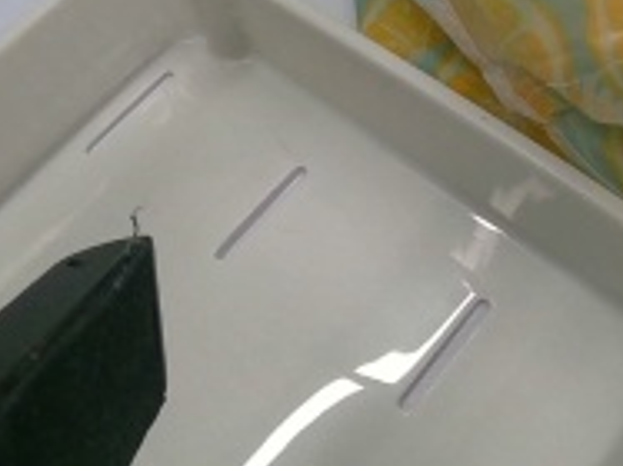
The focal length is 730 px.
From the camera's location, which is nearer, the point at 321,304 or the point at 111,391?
the point at 111,391

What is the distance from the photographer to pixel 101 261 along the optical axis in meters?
0.090

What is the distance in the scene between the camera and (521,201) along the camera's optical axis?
17.4 cm

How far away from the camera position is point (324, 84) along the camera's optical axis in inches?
7.95

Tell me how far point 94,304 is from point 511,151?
0.359 feet

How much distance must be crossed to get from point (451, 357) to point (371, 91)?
0.233 feet

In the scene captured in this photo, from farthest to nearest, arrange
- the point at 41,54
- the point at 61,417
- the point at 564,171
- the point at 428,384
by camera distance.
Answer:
the point at 41,54, the point at 428,384, the point at 564,171, the point at 61,417

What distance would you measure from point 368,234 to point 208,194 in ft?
0.156

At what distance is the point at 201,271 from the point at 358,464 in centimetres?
6.6

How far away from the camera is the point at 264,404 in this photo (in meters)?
0.182

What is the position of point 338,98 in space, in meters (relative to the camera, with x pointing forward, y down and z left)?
(0.202, -0.038, -0.008)

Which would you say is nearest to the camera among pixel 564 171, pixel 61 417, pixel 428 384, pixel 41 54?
pixel 61 417

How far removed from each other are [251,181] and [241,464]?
3.03 inches

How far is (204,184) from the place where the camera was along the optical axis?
0.210m

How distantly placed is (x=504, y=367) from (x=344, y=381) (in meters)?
0.040

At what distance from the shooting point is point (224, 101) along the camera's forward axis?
8.65 inches

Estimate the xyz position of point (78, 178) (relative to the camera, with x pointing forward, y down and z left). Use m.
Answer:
(0.217, -0.016, 0.067)

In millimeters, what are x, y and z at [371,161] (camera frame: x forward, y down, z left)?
(204, -20, -17)

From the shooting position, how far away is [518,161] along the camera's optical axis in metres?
0.162

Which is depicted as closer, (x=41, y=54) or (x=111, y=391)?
(x=111, y=391)

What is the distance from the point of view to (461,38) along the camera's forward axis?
0.549 feet

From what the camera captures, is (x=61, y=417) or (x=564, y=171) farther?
(x=564, y=171)

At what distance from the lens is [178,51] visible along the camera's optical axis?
0.750 feet
